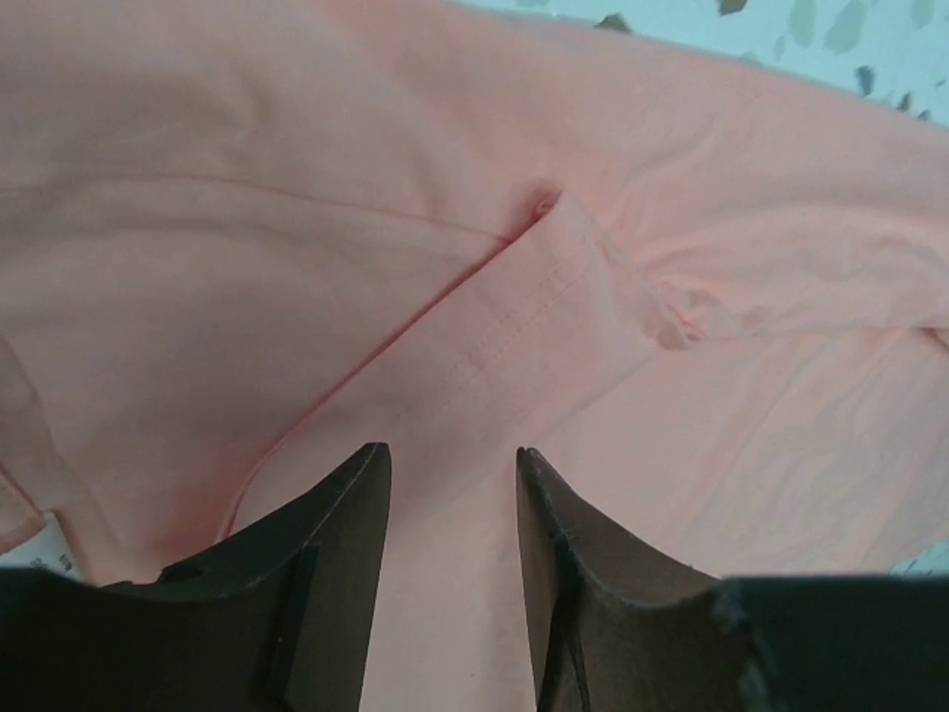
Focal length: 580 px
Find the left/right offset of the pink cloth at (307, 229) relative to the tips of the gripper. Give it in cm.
3.8 centimeters to the left
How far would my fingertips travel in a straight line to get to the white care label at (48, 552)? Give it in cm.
Approximately 10.6 centimeters
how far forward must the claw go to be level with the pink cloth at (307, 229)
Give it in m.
Approximately 0.046 meters
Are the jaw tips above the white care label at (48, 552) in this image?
Yes
